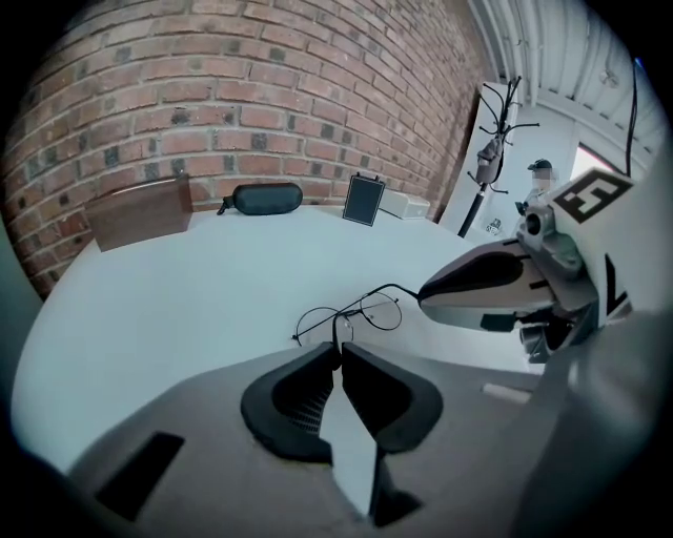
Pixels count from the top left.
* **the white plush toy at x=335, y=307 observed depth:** Not found
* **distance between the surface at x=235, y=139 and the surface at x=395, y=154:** 615 mm
